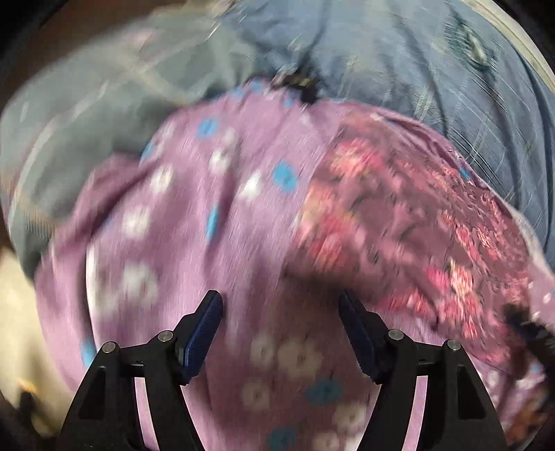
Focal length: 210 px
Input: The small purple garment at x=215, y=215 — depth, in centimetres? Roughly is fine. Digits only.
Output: 16
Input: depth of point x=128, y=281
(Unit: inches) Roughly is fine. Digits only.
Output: 5
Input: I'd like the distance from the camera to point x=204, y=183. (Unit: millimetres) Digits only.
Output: 180
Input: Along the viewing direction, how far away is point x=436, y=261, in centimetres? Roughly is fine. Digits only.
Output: 16
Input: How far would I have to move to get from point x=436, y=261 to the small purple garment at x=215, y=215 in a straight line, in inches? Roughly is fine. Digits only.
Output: 8
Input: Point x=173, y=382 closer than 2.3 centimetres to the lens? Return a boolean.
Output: false
